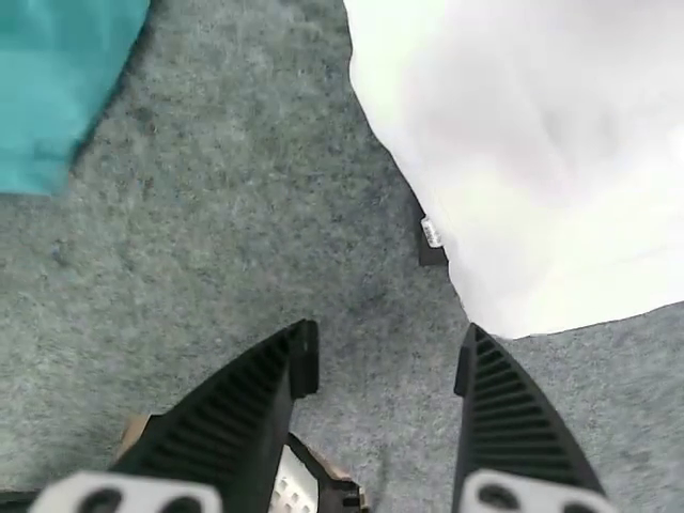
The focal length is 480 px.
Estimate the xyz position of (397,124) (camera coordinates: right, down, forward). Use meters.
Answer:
(0.021, -0.046, 0.174)

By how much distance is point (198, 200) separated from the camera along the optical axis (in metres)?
0.22

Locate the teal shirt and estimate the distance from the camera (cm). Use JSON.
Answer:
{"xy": [60, 84], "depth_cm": 19.6}

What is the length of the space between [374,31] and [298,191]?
76 mm

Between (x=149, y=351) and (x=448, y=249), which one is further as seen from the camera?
(x=149, y=351)

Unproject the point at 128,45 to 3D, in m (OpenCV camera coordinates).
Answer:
(-0.083, -0.083, 0.194)

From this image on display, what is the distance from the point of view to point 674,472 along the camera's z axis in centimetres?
27.3

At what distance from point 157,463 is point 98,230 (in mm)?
171

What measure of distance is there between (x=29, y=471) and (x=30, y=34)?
0.781 feet

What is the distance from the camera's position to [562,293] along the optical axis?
196mm

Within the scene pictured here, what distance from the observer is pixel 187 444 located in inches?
3.38

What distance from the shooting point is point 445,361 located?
0.25m

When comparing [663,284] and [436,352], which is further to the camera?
[436,352]

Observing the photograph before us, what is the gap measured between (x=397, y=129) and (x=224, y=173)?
0.08 m

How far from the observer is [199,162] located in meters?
0.21

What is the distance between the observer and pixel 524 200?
18.1cm

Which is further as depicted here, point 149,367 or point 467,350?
point 149,367

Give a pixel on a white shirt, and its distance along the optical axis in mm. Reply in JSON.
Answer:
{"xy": [534, 139], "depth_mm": 174}

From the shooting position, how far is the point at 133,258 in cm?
22.9
